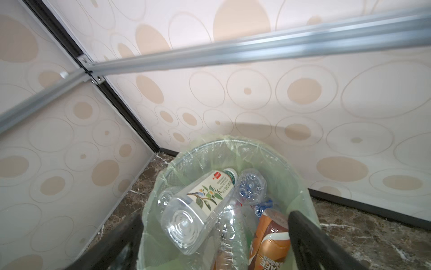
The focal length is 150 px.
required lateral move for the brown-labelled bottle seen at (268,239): right
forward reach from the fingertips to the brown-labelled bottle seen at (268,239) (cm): 9.0
